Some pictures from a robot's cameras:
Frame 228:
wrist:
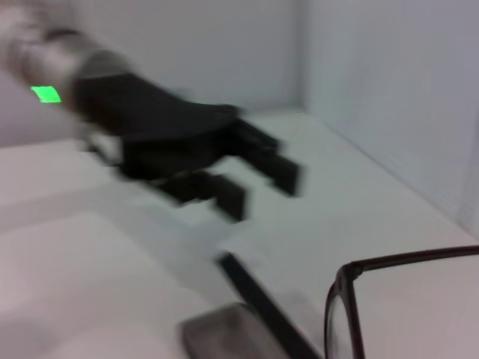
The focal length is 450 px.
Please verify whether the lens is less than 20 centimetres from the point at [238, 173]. no
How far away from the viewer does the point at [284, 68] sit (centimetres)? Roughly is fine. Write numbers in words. seventy-six centimetres
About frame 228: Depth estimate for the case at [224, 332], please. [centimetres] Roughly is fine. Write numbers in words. thirty-seven centimetres
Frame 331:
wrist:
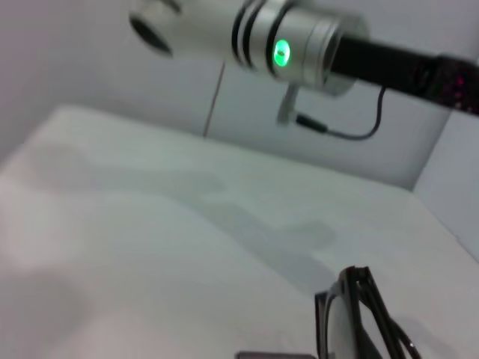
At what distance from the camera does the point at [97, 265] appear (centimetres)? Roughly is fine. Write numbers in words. thirty-three centimetres
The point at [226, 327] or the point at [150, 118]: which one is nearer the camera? the point at [226, 327]
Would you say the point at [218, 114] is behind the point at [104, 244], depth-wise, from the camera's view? yes
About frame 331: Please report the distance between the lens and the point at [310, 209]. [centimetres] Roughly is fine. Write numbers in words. fifty-four centimetres
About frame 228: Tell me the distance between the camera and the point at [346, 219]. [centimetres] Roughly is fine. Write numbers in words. fifty-one centimetres
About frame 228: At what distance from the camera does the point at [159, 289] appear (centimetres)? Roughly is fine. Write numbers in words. forty-one centimetres
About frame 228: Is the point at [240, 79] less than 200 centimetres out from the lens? yes
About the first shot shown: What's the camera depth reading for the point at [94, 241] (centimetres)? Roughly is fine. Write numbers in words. forty-six centimetres
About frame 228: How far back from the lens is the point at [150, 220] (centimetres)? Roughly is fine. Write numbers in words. forty-nine centimetres
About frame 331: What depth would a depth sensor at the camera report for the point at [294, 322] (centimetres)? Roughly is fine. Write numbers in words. thirty-five centimetres
